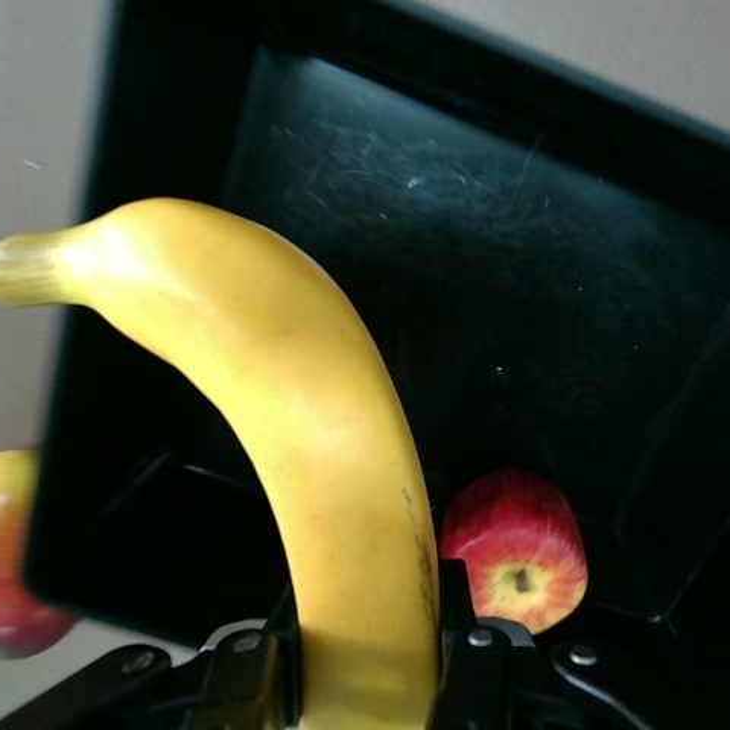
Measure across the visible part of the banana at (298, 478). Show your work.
Physical size ≈ 12.1 cm
Opposite edges: (108, 214), (437, 670)
Apparent size = √((437 - 108)² + (670 - 214)²) = 562 px
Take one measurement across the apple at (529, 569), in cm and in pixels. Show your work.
Physical size ≈ 7.7 cm
Opposite edges: (477, 481), (560, 621)
Apparent size = √((560 - 477)² + (621 - 481)²) = 163 px
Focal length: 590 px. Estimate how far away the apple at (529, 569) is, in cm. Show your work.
Depth = focal length × physical size / apparent size = 590 × 7.7 / 163 = 27.9 cm
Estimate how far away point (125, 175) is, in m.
0.199
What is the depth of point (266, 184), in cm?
26.6
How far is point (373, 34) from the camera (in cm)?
21.8
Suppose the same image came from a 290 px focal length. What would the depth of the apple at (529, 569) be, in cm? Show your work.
Depth = focal length × physical size / apparent size = 290 × 7.7 / 163 = 13.7 cm
